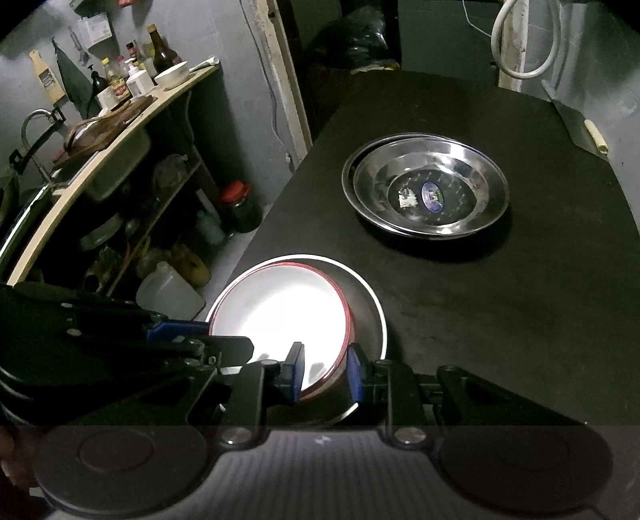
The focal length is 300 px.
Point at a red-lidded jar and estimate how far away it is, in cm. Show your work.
Position in the image: (243, 212)
Endpoints: (224, 213), (254, 201)
Size in the image = √((254 − 224)² + (213 − 201)²) = 32 px
True size ≈ 14.9 cm
Distance from the camera = focal length × true size ÷ size in the image = 300 × 14.9 ÷ 32 = 139.7 cm
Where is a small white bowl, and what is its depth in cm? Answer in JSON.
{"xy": [174, 76], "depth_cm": 72.5}
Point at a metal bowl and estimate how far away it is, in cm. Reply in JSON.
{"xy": [414, 185], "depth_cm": 30.1}
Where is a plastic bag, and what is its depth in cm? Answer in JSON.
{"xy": [354, 42], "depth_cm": 130.6}
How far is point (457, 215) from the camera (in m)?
0.266
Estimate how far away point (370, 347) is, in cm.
16.5
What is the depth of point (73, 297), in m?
0.122
